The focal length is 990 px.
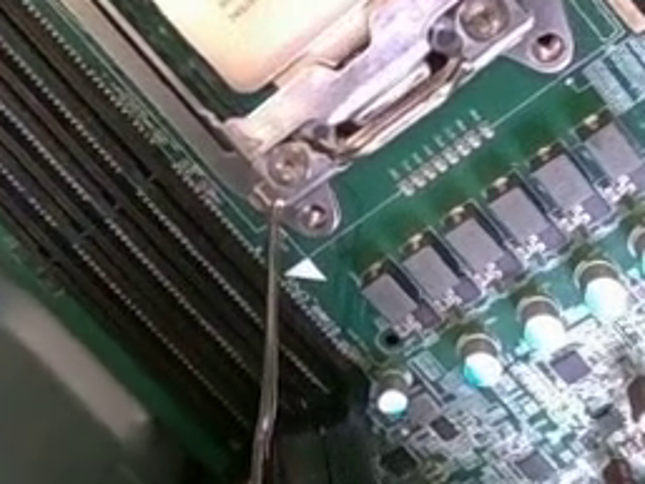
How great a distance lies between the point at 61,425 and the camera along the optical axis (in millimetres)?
213

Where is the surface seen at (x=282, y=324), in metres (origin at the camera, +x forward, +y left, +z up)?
(0.212, 0.009, -0.017)

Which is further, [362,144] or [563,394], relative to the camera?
[563,394]

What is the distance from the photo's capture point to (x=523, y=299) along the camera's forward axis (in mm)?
207

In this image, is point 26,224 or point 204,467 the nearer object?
point 26,224

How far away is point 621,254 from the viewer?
0.659ft

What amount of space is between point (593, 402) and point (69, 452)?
11.2 centimetres

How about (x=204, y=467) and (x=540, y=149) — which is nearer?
(x=540, y=149)

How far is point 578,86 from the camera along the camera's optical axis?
0.187m

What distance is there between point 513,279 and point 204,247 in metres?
0.064

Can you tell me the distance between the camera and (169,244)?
0.680ft

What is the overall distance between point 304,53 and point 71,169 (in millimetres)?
56

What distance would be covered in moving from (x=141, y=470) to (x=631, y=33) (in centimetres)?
13.9

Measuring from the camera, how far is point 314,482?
135 mm

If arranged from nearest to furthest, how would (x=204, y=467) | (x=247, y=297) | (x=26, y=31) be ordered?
(x=26, y=31)
(x=247, y=297)
(x=204, y=467)

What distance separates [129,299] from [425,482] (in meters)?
0.079

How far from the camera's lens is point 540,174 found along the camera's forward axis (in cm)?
18.9

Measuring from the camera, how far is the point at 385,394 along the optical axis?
212 mm

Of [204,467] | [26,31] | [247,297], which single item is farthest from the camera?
[204,467]

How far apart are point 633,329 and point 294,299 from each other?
7.0cm

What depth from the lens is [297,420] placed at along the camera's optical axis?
22.2cm

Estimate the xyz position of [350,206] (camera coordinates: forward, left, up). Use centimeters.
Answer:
(20.3, -0.5, 0.7)

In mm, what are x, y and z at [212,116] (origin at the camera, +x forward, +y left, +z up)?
(192, 22, 25)
